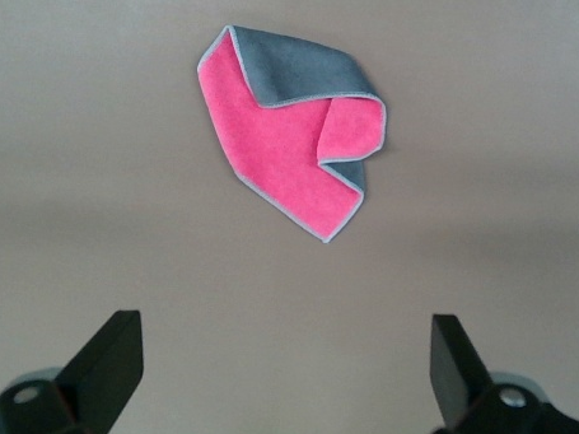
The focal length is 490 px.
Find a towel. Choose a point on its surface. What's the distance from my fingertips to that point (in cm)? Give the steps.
Where the fingertips would meet: at (291, 323), depth ≈ 16.4 cm
Towel: at (289, 130), depth ≈ 56.4 cm
Forward = object depth − fingertip depth = 56.4 − 16.4 = 40.0 cm
Right of the fingertips ≈ -2.8 cm
Down from the fingertips ≈ -7.6 cm
Total distance = √(forward² + right² + down²) = √(40.0² + (-2.8)² + (-7.6)²) = 40.8 cm
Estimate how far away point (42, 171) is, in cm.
57.9
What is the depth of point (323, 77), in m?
0.54
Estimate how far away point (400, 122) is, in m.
0.56
